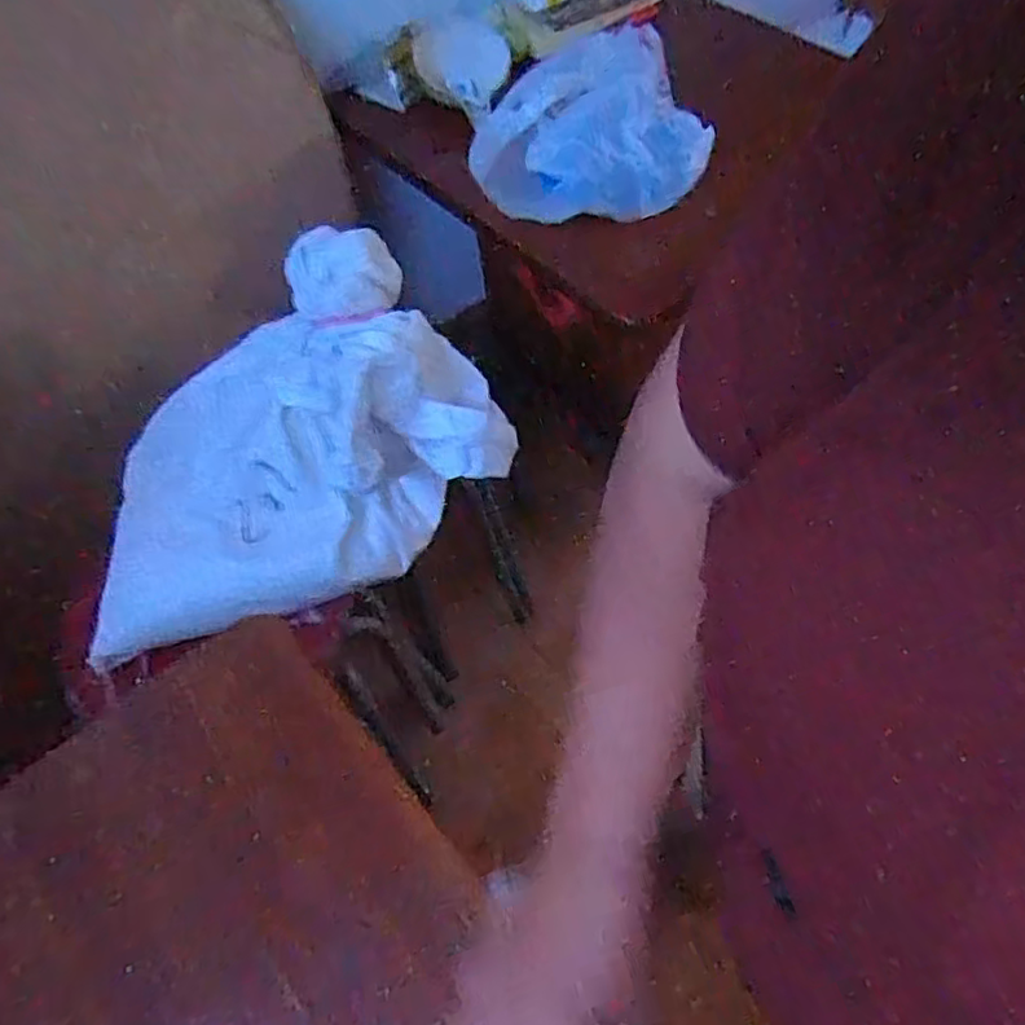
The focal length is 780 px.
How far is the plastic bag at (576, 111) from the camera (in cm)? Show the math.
Endpoints: (470, 142), (715, 141)
True span: about 29.3 cm
Span in pixels = sqrt((715 - 470)^2 + (142 - 141)^2) = 245 px
Depth = focal length * true span / span in pixels = 780 * 29.3 / 245 = 93.3 cm
